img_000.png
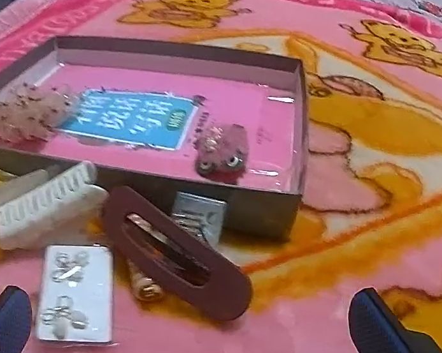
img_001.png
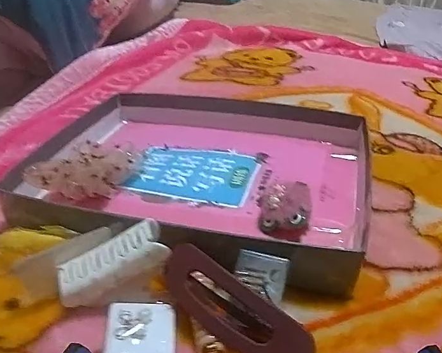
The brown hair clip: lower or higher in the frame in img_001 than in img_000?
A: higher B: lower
B
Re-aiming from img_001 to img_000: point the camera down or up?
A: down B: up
A
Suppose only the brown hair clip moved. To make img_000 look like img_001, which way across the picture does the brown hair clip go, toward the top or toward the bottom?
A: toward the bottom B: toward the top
A
